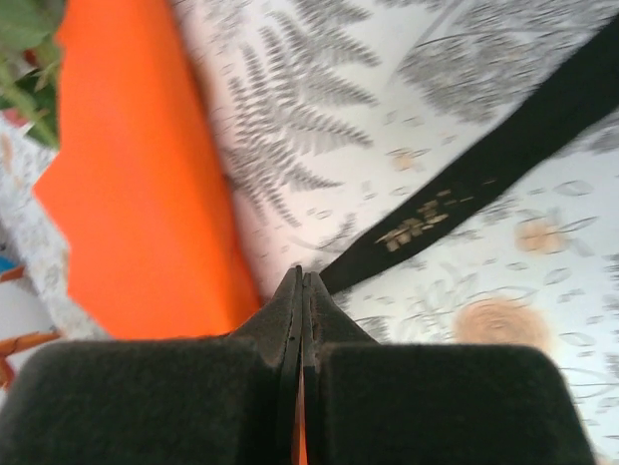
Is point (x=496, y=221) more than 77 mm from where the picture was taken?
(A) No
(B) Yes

B

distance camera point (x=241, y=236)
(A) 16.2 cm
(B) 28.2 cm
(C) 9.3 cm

B

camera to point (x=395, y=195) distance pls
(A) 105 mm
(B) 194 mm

B

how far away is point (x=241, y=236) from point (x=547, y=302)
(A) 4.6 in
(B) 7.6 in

B

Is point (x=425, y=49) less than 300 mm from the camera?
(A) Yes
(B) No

A

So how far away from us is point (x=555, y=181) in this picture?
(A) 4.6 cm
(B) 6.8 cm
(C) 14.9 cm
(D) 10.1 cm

C

